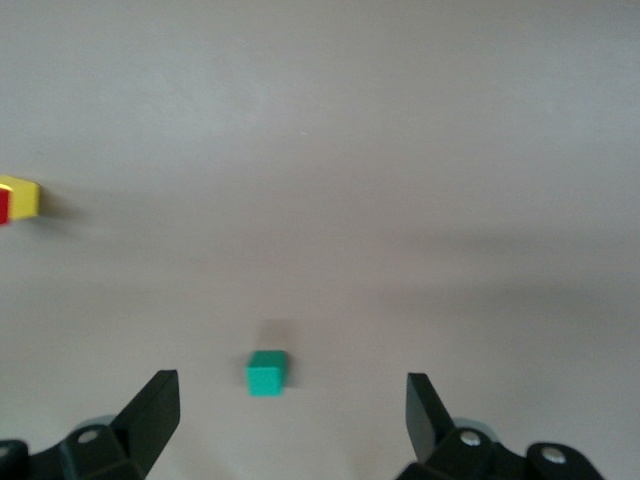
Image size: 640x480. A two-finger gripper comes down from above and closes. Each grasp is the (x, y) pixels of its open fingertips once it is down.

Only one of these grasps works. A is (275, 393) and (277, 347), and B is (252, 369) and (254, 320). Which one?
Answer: A

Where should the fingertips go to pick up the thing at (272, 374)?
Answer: [[240, 370], [297, 373]]

